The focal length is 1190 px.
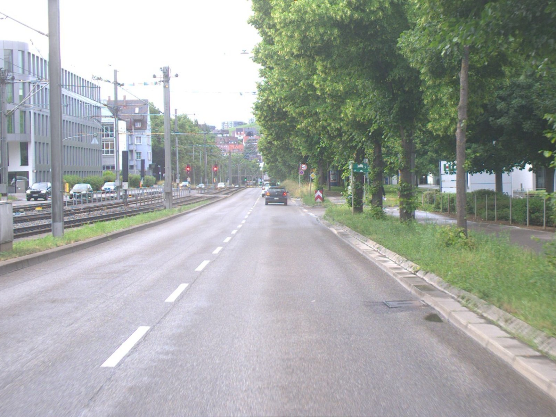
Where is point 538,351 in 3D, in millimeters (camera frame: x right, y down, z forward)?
(2268, 1243, 10371)

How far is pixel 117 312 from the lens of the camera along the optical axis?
1446 centimetres

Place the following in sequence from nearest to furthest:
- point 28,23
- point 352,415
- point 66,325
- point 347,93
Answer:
point 352,415, point 66,325, point 28,23, point 347,93

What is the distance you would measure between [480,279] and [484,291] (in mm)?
2198

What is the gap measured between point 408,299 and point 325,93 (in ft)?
87.7

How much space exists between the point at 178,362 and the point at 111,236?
2350 cm

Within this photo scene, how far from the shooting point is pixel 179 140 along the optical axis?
63.5 metres

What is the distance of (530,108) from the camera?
40.7m

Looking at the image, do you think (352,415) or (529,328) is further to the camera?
(529,328)

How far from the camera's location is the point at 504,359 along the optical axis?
10.7 metres

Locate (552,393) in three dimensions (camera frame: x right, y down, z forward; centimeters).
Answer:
(199, 133, 863)

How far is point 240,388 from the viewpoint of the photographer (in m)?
9.00

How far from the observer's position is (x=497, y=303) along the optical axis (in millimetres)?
13294

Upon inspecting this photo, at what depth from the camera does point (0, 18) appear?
30787mm

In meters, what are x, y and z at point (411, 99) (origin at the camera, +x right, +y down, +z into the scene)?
(3.67, -2.96, 32.52)

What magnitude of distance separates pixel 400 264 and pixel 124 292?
21.0 feet

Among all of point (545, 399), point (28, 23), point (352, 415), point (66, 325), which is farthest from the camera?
point (28, 23)

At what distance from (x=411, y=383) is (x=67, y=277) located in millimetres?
11608

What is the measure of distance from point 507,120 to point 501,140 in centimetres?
311

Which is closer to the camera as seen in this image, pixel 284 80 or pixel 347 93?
pixel 347 93

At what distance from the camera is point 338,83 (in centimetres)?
4052

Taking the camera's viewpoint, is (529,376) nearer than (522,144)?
Yes

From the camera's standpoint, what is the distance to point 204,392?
897 centimetres
